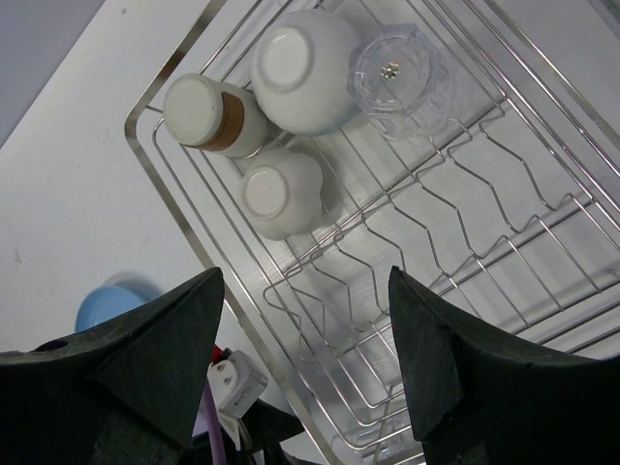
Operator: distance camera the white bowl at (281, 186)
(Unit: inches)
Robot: 14.4
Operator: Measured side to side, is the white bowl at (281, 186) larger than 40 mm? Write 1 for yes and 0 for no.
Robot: 1
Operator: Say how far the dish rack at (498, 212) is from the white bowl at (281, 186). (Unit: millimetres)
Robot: 204
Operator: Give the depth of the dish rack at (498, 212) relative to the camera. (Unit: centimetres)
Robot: 34.9
